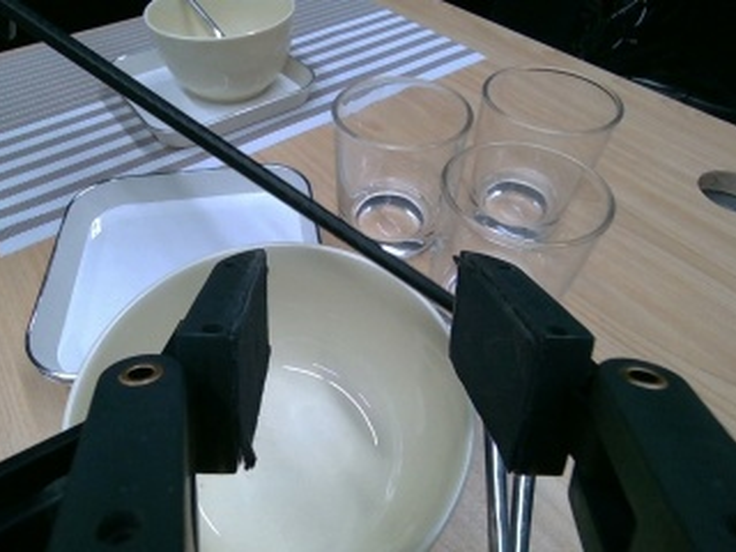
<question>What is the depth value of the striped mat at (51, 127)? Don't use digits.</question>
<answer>fifteen inches</answer>
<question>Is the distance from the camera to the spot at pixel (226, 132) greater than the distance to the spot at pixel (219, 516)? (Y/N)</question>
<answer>Y</answer>
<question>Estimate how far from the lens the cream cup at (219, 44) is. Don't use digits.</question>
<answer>fourteen inches</answer>
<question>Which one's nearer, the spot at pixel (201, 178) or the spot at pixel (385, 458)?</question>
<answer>the spot at pixel (385, 458)</answer>
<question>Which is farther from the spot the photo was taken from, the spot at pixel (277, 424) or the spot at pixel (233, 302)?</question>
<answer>the spot at pixel (277, 424)</answer>
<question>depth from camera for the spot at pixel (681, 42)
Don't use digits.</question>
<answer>sixty-seven inches</answer>
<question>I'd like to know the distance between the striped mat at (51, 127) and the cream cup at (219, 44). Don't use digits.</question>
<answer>six inches</answer>
